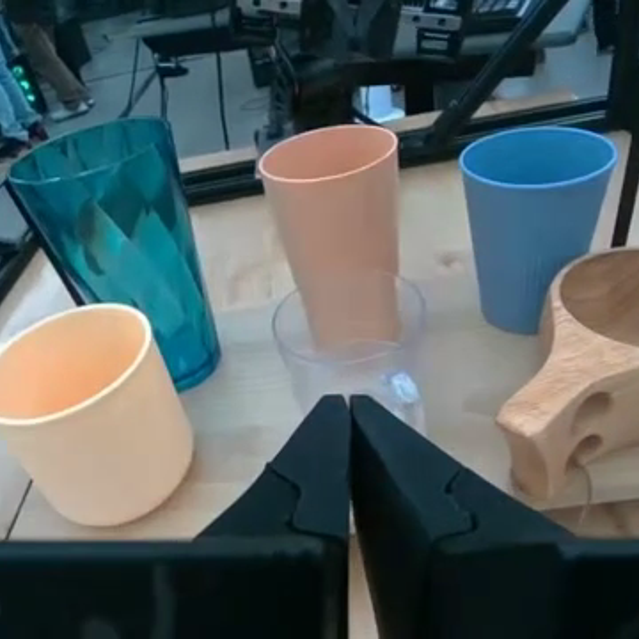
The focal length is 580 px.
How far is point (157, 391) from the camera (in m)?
0.28
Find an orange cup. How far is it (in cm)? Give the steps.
Pixel: (96, 366)
Edges: (44, 319), (125, 520)
Span in the image = √((125 - 44)² + (520 - 319)²) = 217 px
Physical span ≈ 11.4 cm
Distance from the camera = focal length × physical span / span in the image = 580 × 11.4 / 217 = 30.5 cm
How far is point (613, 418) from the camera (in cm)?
25.5
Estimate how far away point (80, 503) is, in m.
0.28
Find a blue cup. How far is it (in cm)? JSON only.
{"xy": [533, 169], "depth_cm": 35.5}
